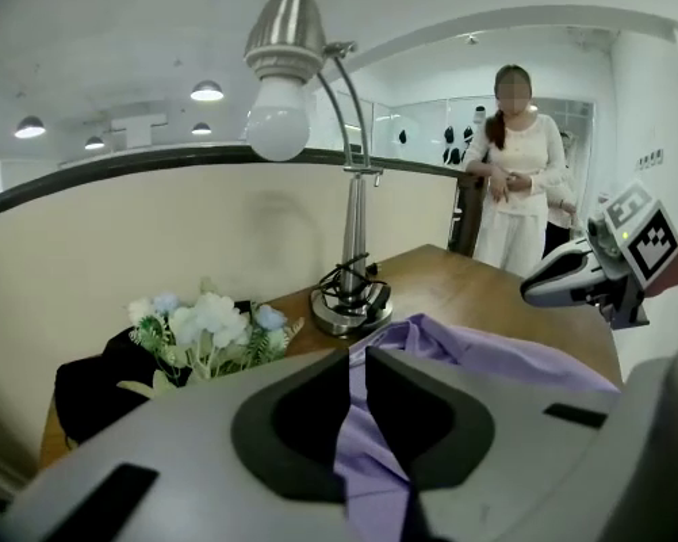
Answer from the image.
Query: the depth at the surface at 440,287?
[A] 47 inches
[B] 28 inches
[C] 17 inches
Result: C
Query: What depth would a depth sensor at the camera report for the surface at 274,342?
[A] 47 inches
[B] 22 inches
[C] 10 inches
Result: C
Query: depth from camera for the surface at 409,119
[A] 220 inches
[B] 118 inches
Result: B
Query: In this image, which is closer: the surface at 298,228 or the surface at 412,142?
[A] the surface at 412,142
[B] the surface at 298,228
Result: B
